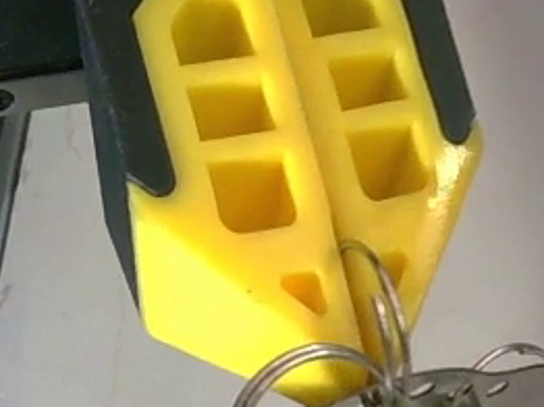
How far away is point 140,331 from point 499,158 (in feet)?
0.662

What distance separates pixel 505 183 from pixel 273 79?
319 mm

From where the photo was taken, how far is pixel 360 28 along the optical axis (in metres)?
0.122

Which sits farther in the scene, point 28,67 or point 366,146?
point 28,67

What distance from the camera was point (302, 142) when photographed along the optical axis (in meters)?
0.108

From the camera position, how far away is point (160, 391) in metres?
0.328

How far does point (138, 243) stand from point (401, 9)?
0.165 feet

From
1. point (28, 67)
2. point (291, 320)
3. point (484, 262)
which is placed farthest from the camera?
point (484, 262)

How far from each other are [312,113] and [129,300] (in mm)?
261

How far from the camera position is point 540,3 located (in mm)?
503

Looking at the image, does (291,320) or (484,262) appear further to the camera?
(484,262)

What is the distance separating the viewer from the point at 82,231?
0.381m

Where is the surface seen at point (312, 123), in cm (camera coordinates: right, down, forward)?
(0.6, -1.1, 11.1)

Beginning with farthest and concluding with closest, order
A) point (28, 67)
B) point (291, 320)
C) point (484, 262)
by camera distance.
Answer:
point (484, 262)
point (28, 67)
point (291, 320)

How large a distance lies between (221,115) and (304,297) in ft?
0.089

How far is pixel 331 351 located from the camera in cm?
10.1

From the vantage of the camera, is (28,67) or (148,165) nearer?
(148,165)

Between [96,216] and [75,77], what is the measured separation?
23.7 centimetres

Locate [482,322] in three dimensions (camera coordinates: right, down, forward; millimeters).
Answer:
(93, 53, 353)

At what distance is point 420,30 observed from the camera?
0.387 ft

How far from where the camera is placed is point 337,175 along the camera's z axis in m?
0.109

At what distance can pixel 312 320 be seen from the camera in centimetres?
10.2

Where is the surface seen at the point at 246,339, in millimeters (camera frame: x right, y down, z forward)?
(-3, 18, 108)
